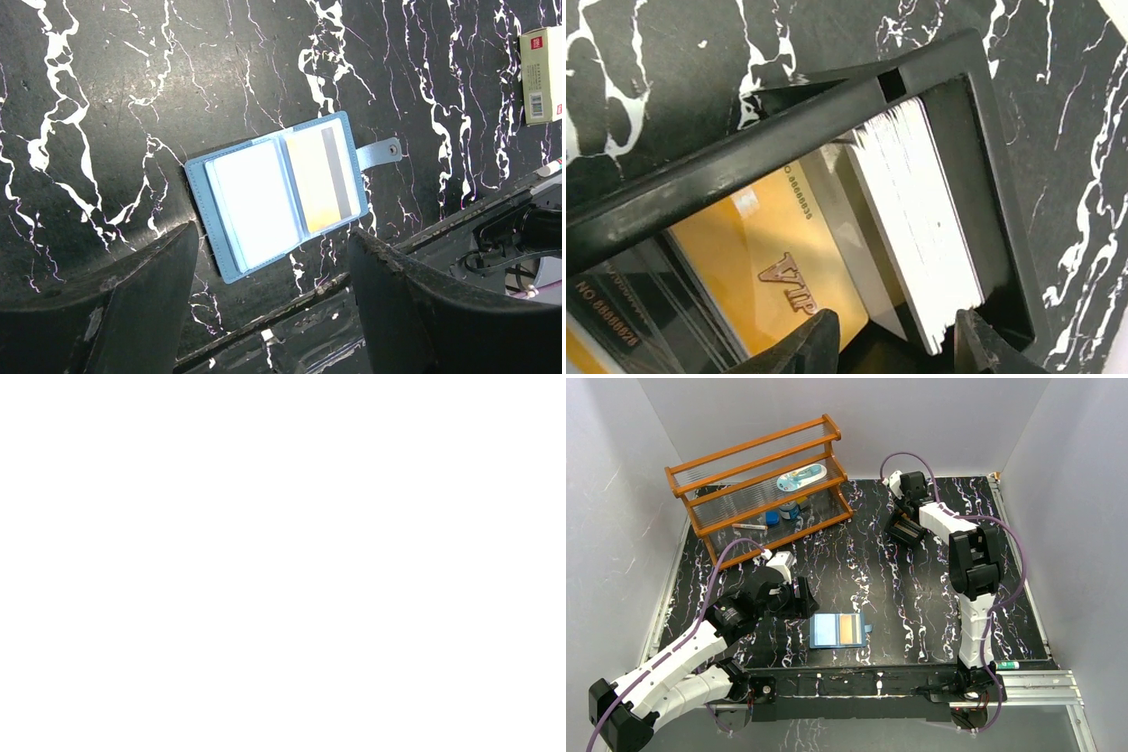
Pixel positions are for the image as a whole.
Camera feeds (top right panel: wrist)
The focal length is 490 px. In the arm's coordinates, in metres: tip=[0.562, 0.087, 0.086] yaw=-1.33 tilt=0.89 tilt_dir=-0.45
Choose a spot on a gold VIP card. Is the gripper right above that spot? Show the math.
Gold VIP card: at (767, 266)
Spot straight below the gripper: (819, 285)
Gap right in the image: about -0.020 m
Gap up in the image: about 0.010 m
Image right, in the arm's axes = (cos(yaw), sin(yaw)) = (cos(-1.33), sin(-1.33)) = (0.238, -0.971)
Image up, in the arm's axes = (-sin(yaw), cos(yaw)) = (0.971, 0.238)
Move = gap right * image right + gap up * image up = -0.020 * (0.238, -0.971) + 0.010 * (0.971, 0.238) = (0.005, 0.022) m
New position = tip + move = (0.562, 0.087) + (0.005, 0.022) = (0.567, 0.109) m
Length of the move = sqrt(0.005^2 + 0.022^2) = 0.023 m
Lined up (within 0.02 m)? 0.023 >= 0.02, so no
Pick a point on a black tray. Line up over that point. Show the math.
Black tray: at (781, 124)
Spot straight below the gripper: (819, 285)
Gap right in the image: about -0.038 m
Gap up in the image: about 0.057 m
Image right, in the arm's axes = (cos(yaw), sin(yaw)) = (cos(-1.33), sin(-1.33)) = (0.238, -0.971)
Image up, in the arm's axes = (-sin(yaw), cos(yaw)) = (0.971, 0.238)
Move = gap right * image right + gap up * image up = -0.038 * (0.238, -0.971) + 0.057 * (0.971, 0.238) = (0.046, 0.050) m
New position = tip + move = (0.562, 0.087) + (0.046, 0.050) = (0.608, 0.137) m
Length of the move = sqrt(0.046^2 + 0.050^2) = 0.068 m
Lined up already (within 0.02 m)? 0.068 >= 0.02, so no
